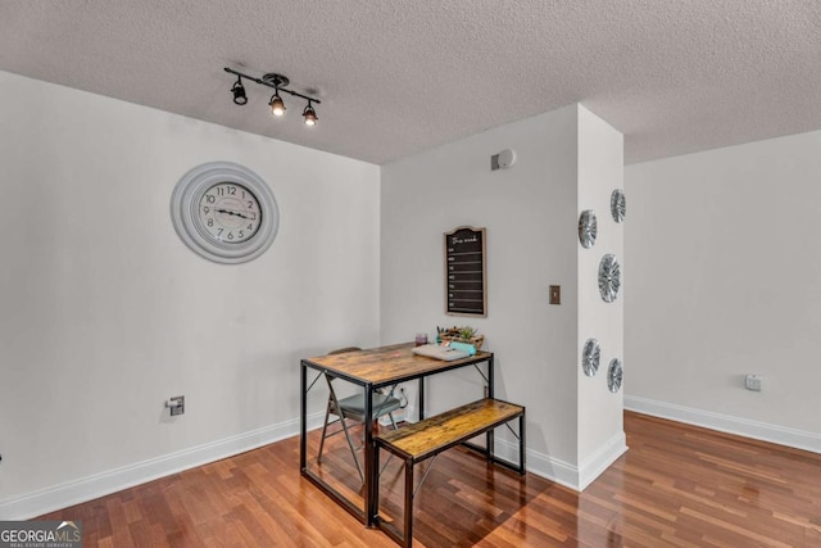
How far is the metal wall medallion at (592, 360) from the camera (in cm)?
257.6
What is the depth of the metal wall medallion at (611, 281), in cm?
278.9
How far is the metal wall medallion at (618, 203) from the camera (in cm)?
291.6
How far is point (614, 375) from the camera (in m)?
2.91
